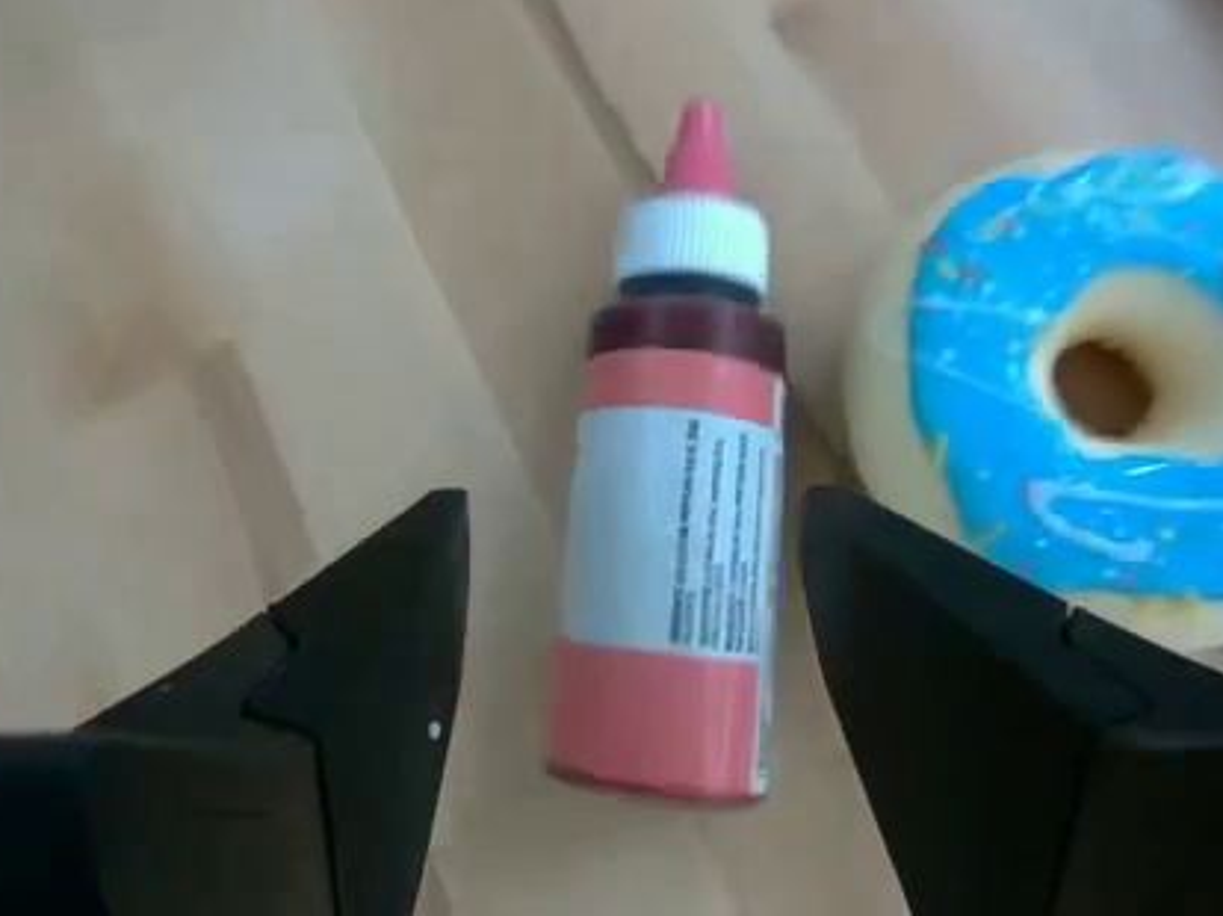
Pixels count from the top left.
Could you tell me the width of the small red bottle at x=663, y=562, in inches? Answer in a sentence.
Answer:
The span of the small red bottle at x=663, y=562 from edge to edge is 1.3 inches.
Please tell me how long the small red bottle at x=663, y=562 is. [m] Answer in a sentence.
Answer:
The estimate for the length of the small red bottle at x=663, y=562 is 0.118 meters.
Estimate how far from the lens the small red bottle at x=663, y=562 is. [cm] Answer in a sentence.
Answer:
Looking through the camera, the small red bottle at x=663, y=562 is about 14.3 centimeters away.
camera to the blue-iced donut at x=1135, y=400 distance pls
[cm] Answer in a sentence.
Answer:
Along the camera's viewing axis, the blue-iced donut at x=1135, y=400 is 15.6 centimeters out.
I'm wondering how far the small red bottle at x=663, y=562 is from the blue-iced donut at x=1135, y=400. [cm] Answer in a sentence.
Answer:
Measured in 3D, the distance from the blue-iced donut at x=1135, y=400 to the small red bottle at x=663, y=562 is 8.3 centimeters.
